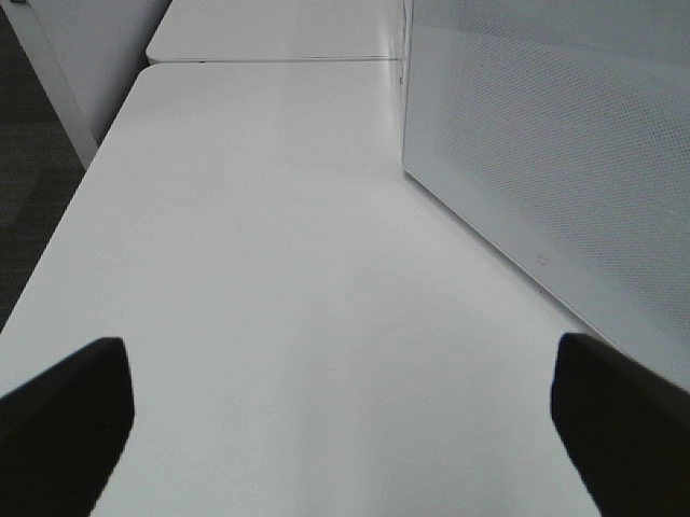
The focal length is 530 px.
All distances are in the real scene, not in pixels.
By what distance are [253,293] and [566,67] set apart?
10.95 inches

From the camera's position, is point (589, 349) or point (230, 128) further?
point (230, 128)

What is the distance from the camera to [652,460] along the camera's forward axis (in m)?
0.088

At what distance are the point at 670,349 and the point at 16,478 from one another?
0.368 metres

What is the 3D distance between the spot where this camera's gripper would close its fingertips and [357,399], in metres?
0.261

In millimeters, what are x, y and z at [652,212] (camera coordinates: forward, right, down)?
(305, 176, -13)

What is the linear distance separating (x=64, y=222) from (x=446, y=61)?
376 millimetres

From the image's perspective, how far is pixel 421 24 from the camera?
41.2cm

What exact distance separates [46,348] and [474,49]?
387mm

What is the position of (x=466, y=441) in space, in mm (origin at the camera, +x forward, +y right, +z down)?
(346, 80, 133)

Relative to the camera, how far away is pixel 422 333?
1.317 feet

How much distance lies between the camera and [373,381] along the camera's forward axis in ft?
1.236

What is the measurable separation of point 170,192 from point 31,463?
0.463m

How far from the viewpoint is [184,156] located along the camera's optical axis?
1.842ft

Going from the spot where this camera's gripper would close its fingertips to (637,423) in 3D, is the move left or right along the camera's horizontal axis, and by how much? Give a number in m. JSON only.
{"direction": "right", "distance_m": 0.050}

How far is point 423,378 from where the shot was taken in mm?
376

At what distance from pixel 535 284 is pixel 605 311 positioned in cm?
6.1

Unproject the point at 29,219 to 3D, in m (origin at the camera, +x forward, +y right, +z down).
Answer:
(1.479, -0.862, -0.044)

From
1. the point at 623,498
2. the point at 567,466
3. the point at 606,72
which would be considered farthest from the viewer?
the point at 567,466

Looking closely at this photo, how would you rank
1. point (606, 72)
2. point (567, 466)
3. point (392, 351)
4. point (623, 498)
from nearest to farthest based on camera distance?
point (623, 498) < point (606, 72) < point (567, 466) < point (392, 351)

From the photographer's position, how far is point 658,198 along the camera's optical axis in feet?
0.978

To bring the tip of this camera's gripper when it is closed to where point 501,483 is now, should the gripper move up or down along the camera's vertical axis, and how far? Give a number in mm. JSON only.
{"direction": "down", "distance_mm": 120}

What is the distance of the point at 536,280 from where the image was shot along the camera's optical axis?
0.425 m

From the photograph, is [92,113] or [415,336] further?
[92,113]

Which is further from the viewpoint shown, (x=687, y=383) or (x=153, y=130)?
(x=153, y=130)

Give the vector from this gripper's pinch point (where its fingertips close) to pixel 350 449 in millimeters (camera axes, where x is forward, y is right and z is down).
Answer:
(224, 5, 107)

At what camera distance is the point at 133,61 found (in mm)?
707
